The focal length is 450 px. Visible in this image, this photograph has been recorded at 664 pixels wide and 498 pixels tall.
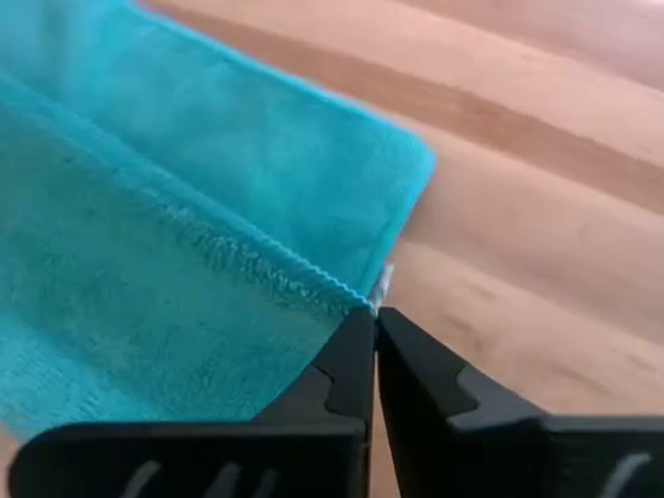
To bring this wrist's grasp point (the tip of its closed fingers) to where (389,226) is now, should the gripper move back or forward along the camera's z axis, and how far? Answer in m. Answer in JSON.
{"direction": "forward", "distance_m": 0.050}

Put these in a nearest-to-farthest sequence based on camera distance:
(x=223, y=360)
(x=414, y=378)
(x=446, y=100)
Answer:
(x=414, y=378), (x=223, y=360), (x=446, y=100)

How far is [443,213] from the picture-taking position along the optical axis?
16.8 cm

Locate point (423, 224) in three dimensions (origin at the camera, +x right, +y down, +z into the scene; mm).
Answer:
(35, -9, 168)

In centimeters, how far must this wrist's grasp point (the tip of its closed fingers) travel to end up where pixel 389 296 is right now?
5.7

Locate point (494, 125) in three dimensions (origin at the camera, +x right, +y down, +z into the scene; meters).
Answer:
(0.063, -0.048, 0.172)

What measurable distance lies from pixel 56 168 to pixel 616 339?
8.46 inches

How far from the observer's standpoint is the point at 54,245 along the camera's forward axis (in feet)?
0.548

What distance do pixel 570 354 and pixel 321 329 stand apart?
3.51 inches

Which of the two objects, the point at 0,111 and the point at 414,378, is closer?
the point at 414,378

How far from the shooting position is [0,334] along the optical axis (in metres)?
0.165

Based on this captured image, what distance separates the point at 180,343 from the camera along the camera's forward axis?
15.4cm

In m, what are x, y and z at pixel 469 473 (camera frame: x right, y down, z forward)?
(0.016, 0.026, 0.051)

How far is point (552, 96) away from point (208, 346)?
0.159 meters

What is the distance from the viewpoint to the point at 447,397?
0.208 ft

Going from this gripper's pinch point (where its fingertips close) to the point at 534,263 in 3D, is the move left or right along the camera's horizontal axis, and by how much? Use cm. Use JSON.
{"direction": "right", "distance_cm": 6.2}

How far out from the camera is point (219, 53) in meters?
0.175

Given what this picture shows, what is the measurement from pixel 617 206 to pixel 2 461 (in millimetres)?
250

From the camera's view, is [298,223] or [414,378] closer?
[414,378]

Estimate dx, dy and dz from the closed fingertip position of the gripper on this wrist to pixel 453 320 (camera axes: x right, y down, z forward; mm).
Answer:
(32, 7, 53)

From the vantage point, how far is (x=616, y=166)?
16.5cm

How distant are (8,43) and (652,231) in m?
0.265

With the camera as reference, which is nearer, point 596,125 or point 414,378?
point 414,378

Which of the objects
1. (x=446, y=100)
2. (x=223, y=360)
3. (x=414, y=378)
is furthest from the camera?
(x=446, y=100)

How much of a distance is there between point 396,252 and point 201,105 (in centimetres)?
9.3

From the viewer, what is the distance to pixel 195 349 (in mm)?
153

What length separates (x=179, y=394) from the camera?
0.152 metres
